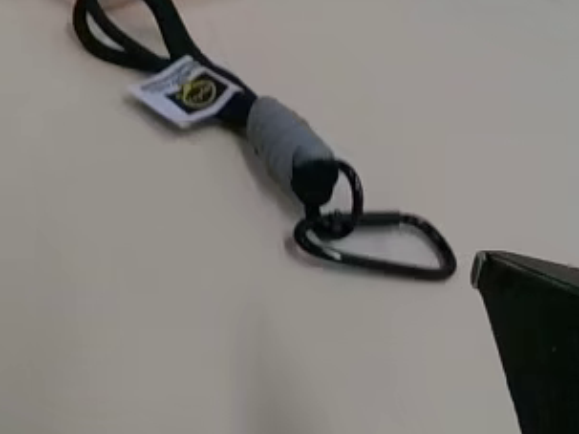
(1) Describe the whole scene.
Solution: A dark looped cord with a small white tag, a grey wrapped section and a black metal clip rests on a plain, light-coloured surface. A black piece that looks like part of the gripper comes in from the lower right. The rest of the surface is mostly empty.
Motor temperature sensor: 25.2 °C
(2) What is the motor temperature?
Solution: 25.2 °C
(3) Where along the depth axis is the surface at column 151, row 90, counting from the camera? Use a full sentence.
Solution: The surface at column 151, row 90 lies at roughly 24.1cm from the camera.
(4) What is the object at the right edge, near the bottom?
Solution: Part of a black gripper finger
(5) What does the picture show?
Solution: A dark cord strap with a grey wrapped section and a black carabiner clip lies on a pale surface.
